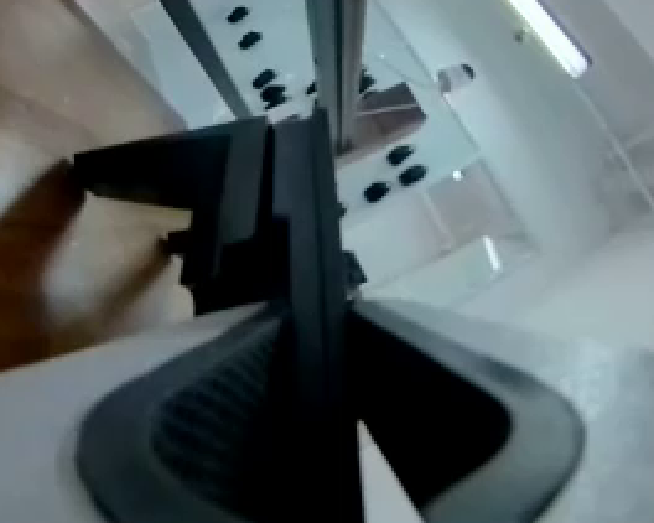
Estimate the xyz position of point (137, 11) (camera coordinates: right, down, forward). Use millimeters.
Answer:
(-1790, -2184, 2644)

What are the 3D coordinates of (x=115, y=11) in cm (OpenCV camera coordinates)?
(-187.8, -203.1, 242.8)

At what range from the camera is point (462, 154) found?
320.5 cm

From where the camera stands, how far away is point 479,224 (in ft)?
11.638

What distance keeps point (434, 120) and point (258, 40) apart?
1.830 m

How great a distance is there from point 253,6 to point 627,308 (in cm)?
387.5

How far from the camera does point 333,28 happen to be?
0.448 metres

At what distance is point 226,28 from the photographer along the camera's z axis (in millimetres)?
2965

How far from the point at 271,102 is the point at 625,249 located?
3242 mm

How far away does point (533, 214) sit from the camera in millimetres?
3152

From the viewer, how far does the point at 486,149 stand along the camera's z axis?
3.122m

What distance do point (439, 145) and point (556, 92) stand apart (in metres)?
1.208

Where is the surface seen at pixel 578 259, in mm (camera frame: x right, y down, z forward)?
(2276, 111, 3207)

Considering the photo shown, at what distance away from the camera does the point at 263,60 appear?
302.3cm

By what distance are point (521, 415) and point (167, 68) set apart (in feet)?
11.566

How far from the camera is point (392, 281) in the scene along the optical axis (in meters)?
3.935

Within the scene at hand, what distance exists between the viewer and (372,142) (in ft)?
3.729
